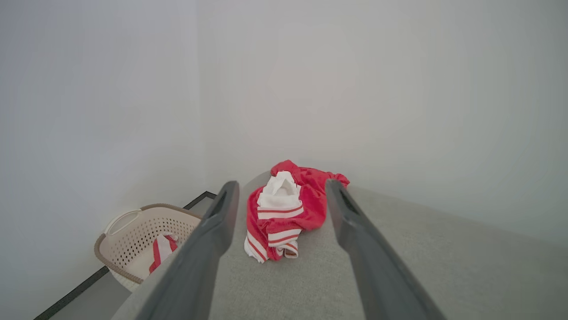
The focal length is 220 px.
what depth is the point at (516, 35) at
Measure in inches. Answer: ~17.0 inches
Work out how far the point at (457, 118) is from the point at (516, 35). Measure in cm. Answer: ~20.3 centimetres
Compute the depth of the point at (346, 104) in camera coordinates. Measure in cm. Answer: ~61.0 centimetres
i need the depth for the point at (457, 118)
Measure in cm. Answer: ~52.5 centimetres
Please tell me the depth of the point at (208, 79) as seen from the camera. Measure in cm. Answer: ~76.1 centimetres
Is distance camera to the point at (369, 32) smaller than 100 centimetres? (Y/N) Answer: Y
